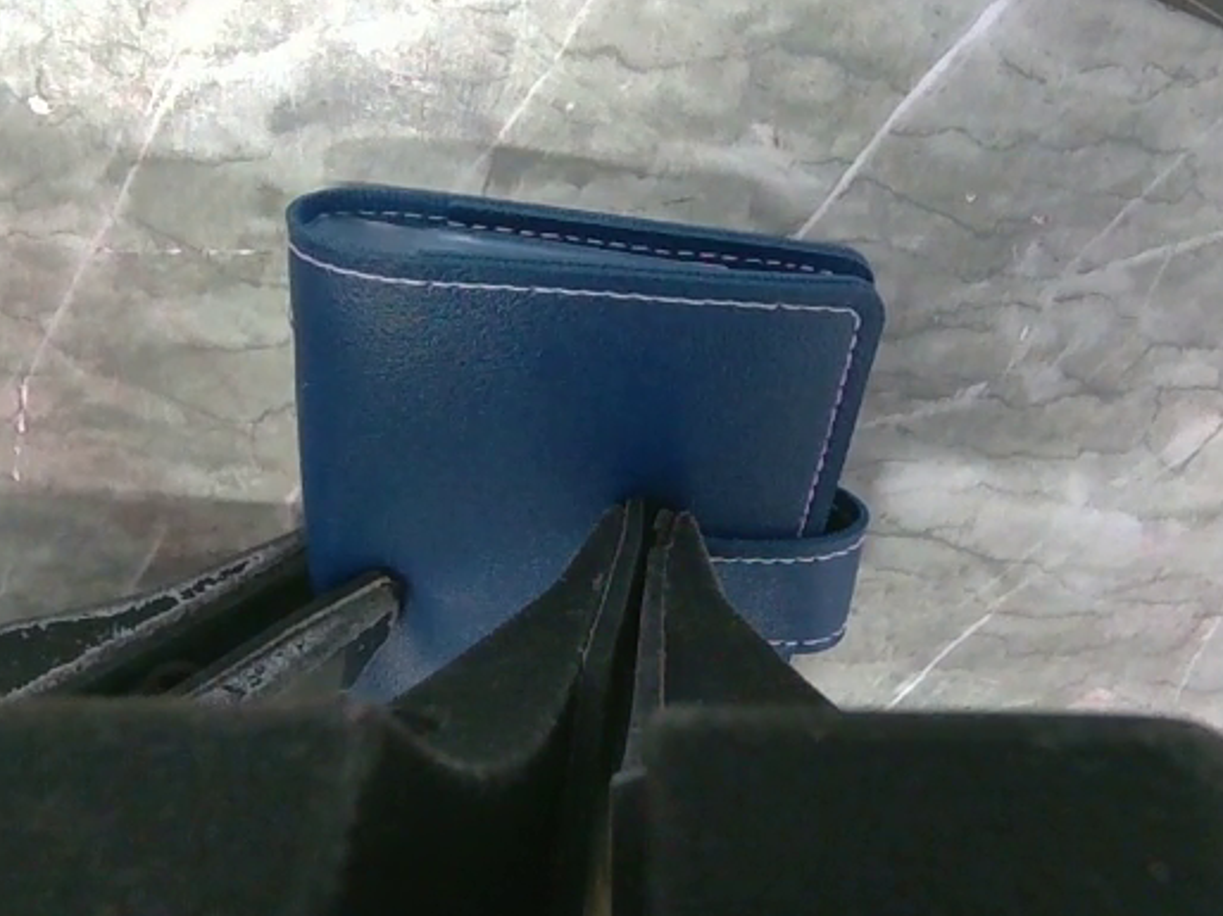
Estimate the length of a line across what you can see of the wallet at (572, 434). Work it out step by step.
Actual size ≈ 7.8 cm
Opposite edges: (300, 443), (851, 426)
Size in the image = sqrt((851 - 300)^2 + (443 - 426)^2) = 551 px
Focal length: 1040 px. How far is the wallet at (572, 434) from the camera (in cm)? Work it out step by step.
Distance from the camera = focal length * actual size / size in the image = 1040 * 7.8 / 551 = 14.7 cm
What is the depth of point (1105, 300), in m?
0.15
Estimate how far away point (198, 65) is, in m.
0.13
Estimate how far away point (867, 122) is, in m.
0.13
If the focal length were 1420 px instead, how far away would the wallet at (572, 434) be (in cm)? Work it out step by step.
Distance from the camera = focal length * actual size / size in the image = 1420 * 7.8 / 551 = 20.1 cm
